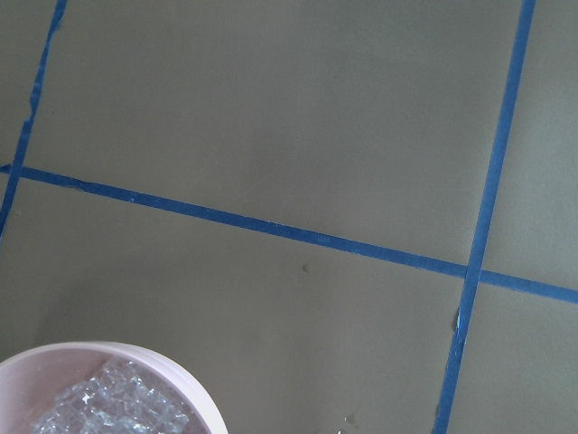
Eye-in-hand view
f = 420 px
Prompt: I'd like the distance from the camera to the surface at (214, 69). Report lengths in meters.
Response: 0.363 meters

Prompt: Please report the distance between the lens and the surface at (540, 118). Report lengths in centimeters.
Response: 33.6 centimeters

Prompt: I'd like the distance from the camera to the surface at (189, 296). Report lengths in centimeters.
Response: 35.1 centimeters

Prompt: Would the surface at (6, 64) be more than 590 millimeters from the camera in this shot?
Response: No

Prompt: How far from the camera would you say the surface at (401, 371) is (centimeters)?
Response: 33.2 centimeters

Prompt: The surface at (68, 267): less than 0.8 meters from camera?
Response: Yes

